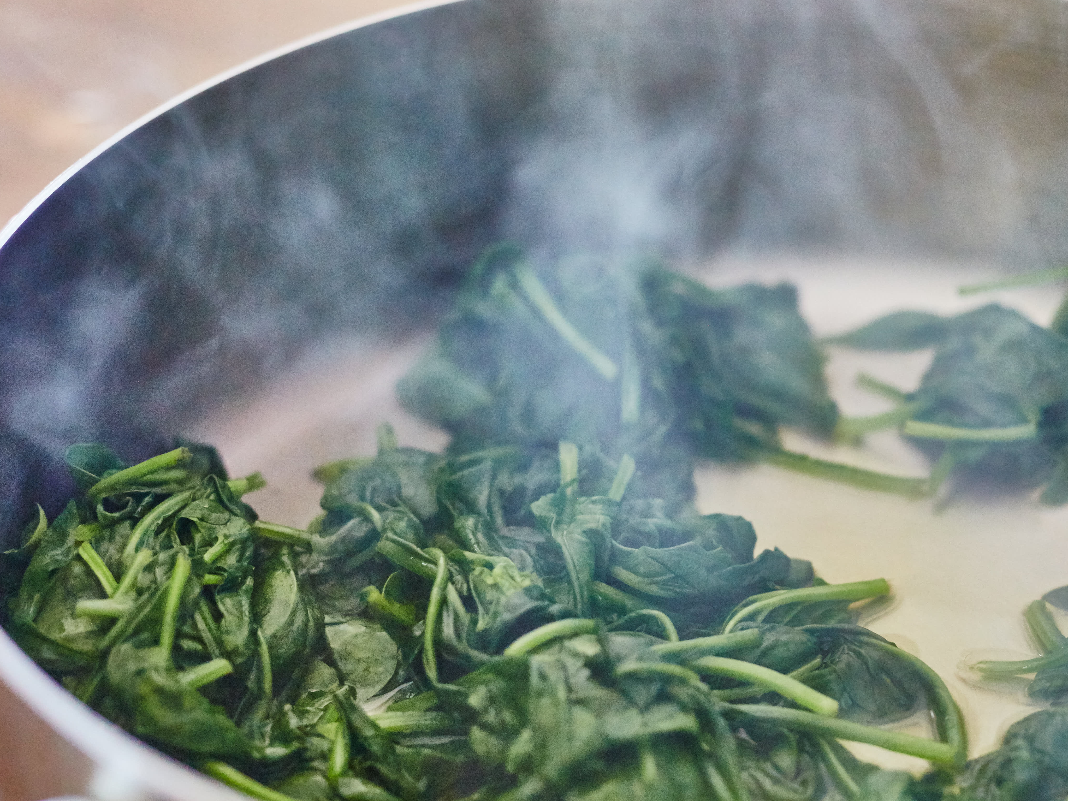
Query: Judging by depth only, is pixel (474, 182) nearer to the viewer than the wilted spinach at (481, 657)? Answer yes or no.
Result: No
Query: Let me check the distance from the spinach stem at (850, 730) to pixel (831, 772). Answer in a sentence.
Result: Going straight from the spinach stem at (850, 730) to pixel (831, 772) covers 0.007 meters.
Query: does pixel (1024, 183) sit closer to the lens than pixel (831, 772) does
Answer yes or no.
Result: No
